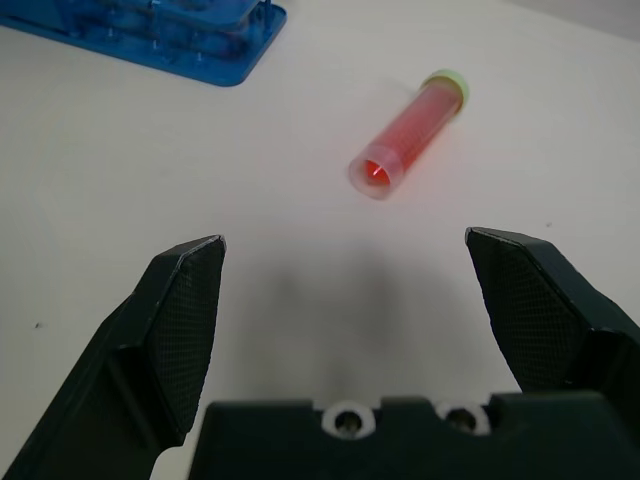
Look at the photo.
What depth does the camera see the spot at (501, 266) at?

About 8.5 centimeters

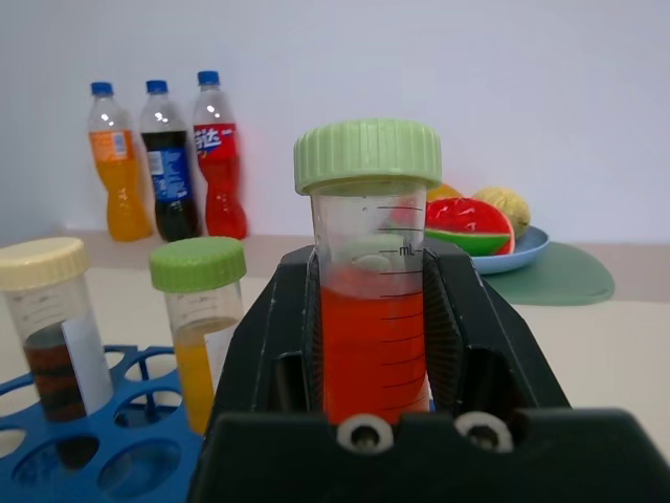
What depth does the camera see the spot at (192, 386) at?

About 15.8 centimeters

